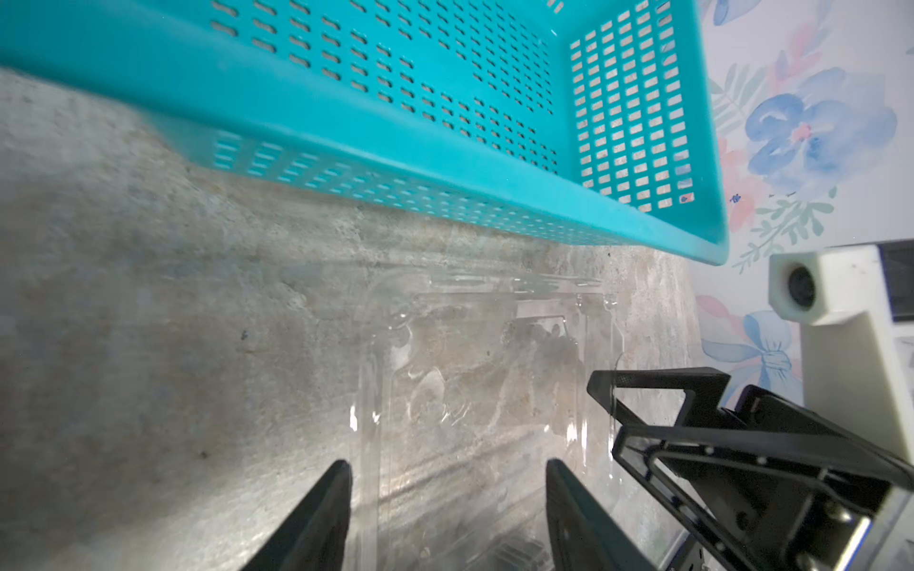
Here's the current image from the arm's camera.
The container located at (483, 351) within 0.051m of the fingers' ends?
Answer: No
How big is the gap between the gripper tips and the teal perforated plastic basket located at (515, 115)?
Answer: Around 25.0cm
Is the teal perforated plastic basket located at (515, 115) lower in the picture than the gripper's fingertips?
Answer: No
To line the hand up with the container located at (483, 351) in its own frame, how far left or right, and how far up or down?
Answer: 2.2cm to the right / 4.3cm down
